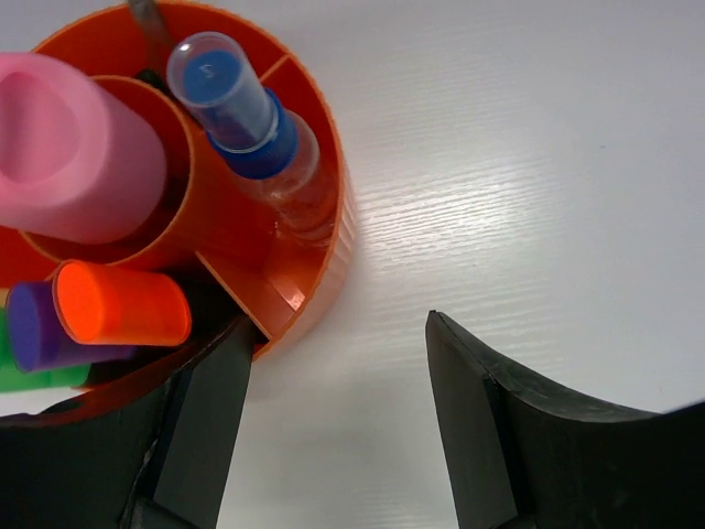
At what distance from the camera does the spot at (326, 422) appear? [inches] Roughly is fine. Digits only.
Answer:
9
How far away does the spot at (630, 214) sit from the point where this was shot? [inches] Roughly is fine. Digits only.
Answer:
9
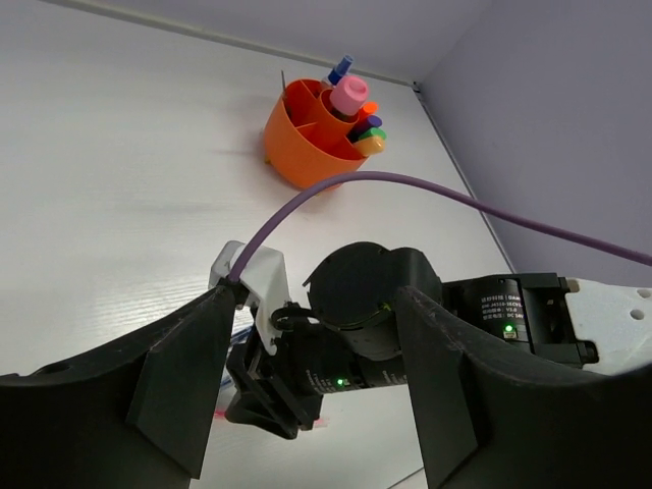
At what distance from the camera does the spot at (567, 247) appear? [inches] Roughly is fine. Digits only.
Answer:
29
How far away does the spot at (60, 247) sit from the point where this was shot? [inches] Roughly is fine. Digits only.
Answer:
15
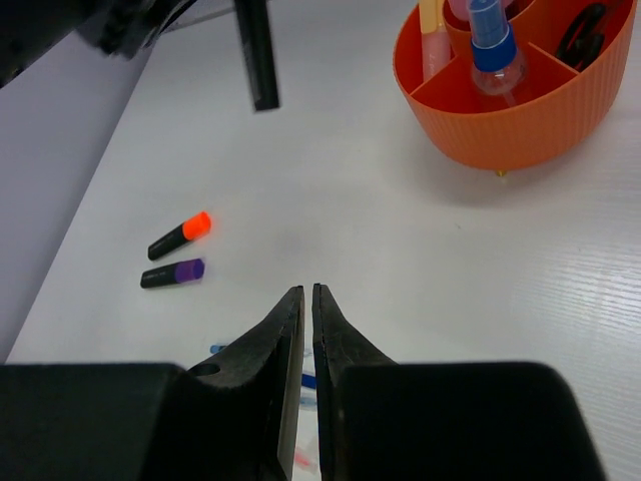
At what distance from the camera does the spot at (555, 88) appear? [inches] Roughly is fine. Digits only.
Answer:
10
How far away does the spot at (602, 349) sit from the point where this was shot? [inches] Roughly is fine. Digits only.
Answer:
10
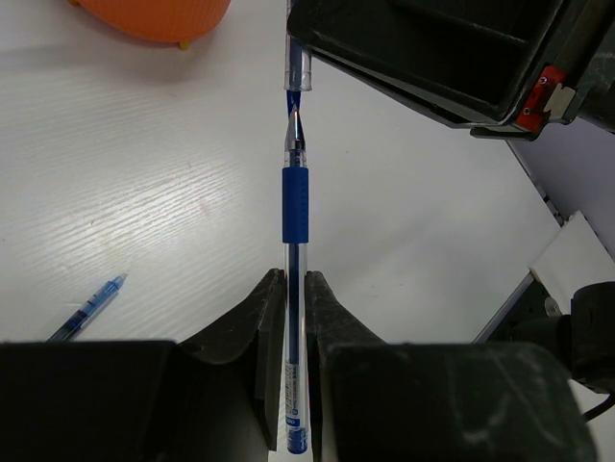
At what distance from the camera does the spot at (405, 255) appear? [inches] Roughly is fine. Digits only.
Answer:
15
How far away does the spot at (545, 171) sit from the point where this was shot? [inches] Roughly is fine. Digits only.
Answer:
23
